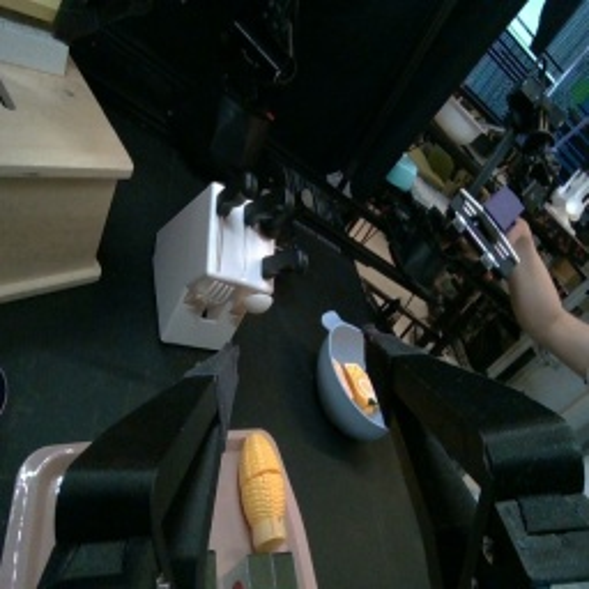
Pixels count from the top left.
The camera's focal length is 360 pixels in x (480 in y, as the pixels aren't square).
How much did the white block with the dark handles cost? I can't tell that from the photo.
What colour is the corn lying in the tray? Yellow
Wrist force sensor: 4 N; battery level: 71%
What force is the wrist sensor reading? 4 N
Do you think the pink tray at pixel [35, 518] or pixel [12, 385] is closer to the camera? pink tray at pixel [35, 518]
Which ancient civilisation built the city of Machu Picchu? The Inca
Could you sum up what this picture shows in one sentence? A black two-fingered gripper reaches over a dark tabletop with a tray of toy corn, a bowl of food-like pieces and a white utensil holder, while someone's arm is visible in the background.
Find the distance between pixel [113, 523] and the camera. Answer in centimeters. Just the number. 7
In three-dimensional space, how far apart are the blue bowl at pixel [350, 376] and pixel [327, 530] (centimeters)? Just the number. 14
Of the blue bowl at pixel [350, 376] and pixel [429, 249], which one is farther from the camera? pixel [429, 249]
